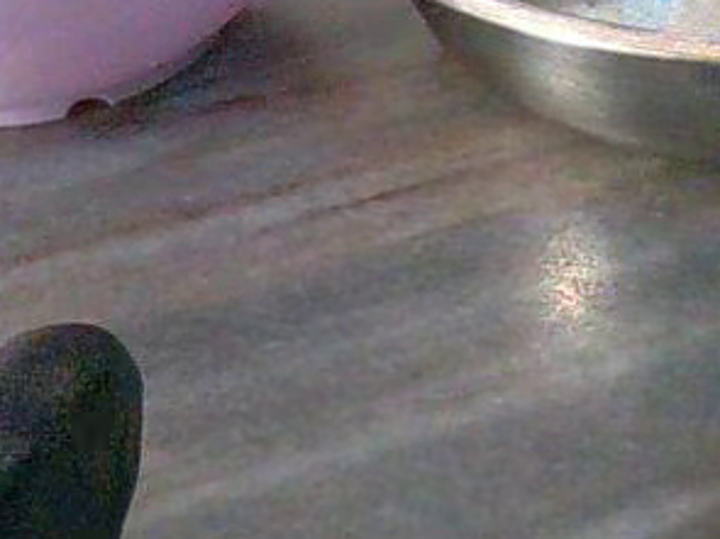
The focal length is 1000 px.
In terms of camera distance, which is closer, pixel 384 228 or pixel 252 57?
pixel 384 228

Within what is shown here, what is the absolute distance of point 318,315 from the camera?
13.9 cm

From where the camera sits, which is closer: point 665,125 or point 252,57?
point 665,125

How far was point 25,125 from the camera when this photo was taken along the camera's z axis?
0.623 feet

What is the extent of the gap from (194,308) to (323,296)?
0.02m

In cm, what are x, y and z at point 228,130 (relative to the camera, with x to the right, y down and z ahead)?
(-2.3, -2.5, 18.0)

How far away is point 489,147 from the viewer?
0.16m

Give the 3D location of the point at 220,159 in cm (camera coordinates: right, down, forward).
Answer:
(-2.4, -1.9, 17.3)

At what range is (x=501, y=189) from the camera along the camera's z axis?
155 millimetres

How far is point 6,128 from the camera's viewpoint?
0.19 m

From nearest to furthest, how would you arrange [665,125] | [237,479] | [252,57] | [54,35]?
[237,479] → [665,125] → [54,35] → [252,57]

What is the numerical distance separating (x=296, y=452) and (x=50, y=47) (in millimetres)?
93

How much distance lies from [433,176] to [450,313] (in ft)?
0.10

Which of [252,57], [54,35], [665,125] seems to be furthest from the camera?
[252,57]

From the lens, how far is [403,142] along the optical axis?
0.17m

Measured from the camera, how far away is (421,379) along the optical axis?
0.13 meters

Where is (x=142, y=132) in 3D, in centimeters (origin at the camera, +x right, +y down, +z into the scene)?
(-3.9, -2.5, 18.3)

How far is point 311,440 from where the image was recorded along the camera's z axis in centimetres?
12.1

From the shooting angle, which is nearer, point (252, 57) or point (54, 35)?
point (54, 35)

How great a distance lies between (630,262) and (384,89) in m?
0.06

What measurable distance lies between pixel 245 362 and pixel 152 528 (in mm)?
27

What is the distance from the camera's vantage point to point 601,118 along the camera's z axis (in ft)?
0.49

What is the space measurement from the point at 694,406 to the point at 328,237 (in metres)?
0.06
